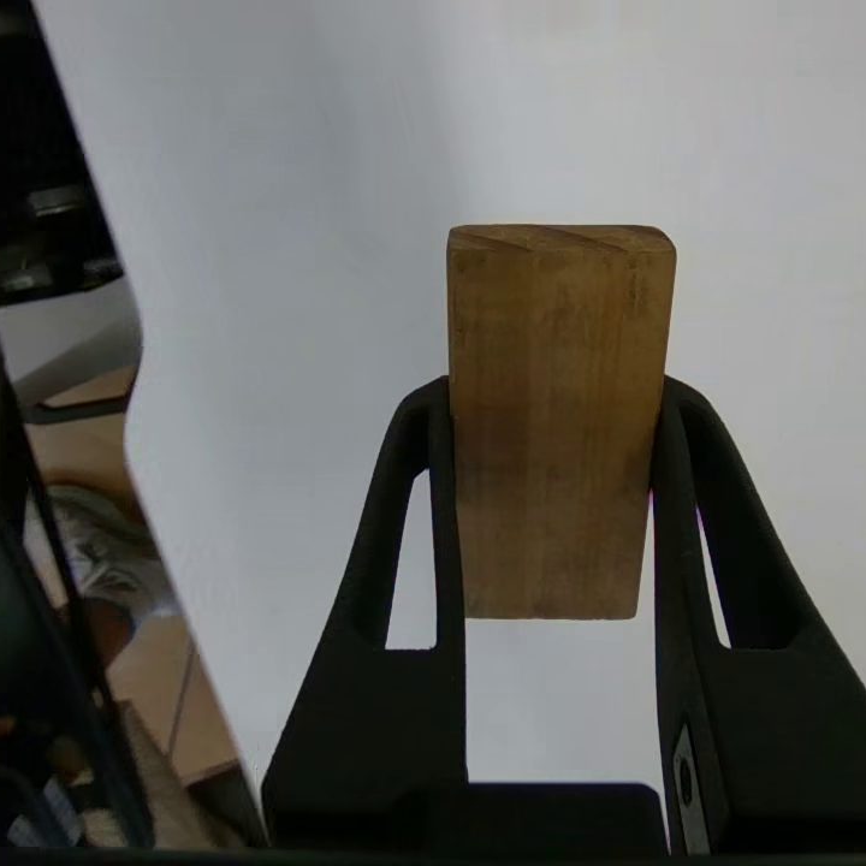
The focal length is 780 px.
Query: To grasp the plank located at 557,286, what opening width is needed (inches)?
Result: roughly 1 in
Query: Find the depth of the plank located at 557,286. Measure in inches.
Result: roughly 4 in
